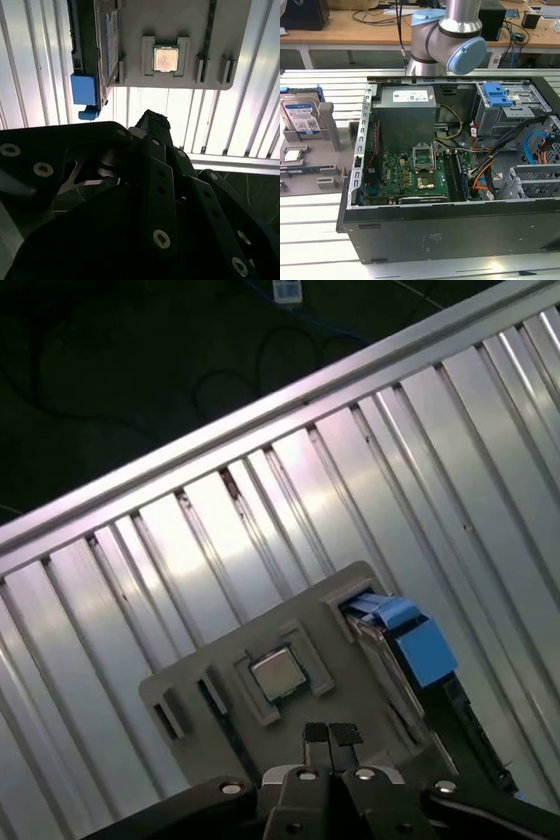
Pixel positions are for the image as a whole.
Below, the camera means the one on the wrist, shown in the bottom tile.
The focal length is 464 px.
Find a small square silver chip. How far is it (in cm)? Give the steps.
Pixel: (277, 674)
Edge pixels: (259, 684), (298, 663)
Size in the image = √((298 - 259)² + (684 - 663)²) = 44 px
Real size ≈ 3.4 cm
Distance = focal length · real size / size in the image = 464 · 3.4 / 44 = 35.9 cm
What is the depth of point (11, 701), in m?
0.36
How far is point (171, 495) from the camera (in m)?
0.37
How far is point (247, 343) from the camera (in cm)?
122.8
